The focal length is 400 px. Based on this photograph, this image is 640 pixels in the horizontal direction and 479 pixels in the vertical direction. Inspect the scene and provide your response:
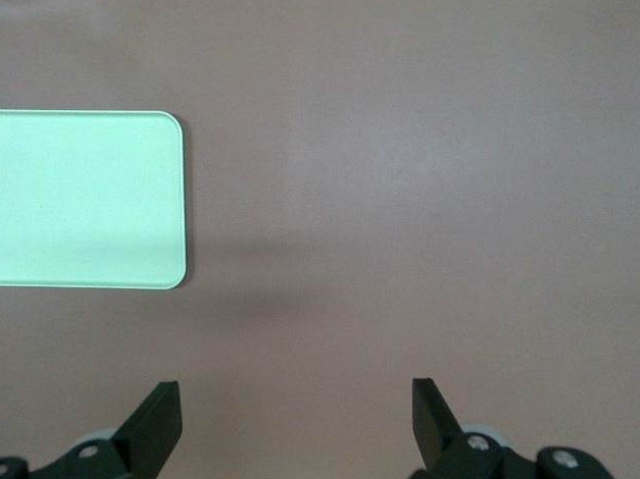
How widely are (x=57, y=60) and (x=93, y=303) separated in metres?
0.368

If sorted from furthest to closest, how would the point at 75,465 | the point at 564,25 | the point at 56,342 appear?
the point at 56,342 → the point at 564,25 → the point at 75,465

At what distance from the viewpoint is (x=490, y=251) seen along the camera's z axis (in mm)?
589

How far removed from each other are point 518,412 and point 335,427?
292mm

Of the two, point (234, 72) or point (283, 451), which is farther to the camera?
point (283, 451)

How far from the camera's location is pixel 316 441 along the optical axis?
637 millimetres

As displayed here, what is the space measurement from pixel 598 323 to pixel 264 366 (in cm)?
52.0

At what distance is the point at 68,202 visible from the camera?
60.1 cm

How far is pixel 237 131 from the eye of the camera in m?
0.582

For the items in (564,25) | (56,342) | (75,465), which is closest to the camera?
(75,465)

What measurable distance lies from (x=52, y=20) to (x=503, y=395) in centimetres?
88.3

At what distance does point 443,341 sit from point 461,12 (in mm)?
482

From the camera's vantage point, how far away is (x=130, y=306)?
2.038ft

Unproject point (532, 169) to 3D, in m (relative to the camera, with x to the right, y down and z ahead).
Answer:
(0.310, -0.102, 0.572)

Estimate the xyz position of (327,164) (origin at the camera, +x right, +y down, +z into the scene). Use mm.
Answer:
(11, -110, 583)

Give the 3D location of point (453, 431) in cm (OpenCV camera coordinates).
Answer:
(3.9, 5.6, 11.3)

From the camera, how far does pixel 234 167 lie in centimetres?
58.9

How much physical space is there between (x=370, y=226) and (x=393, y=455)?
37.6cm

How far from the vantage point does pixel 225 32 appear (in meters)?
0.565

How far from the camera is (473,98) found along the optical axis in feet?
1.848

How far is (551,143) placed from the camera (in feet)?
1.858

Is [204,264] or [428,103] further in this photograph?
[204,264]

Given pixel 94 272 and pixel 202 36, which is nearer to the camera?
pixel 202 36
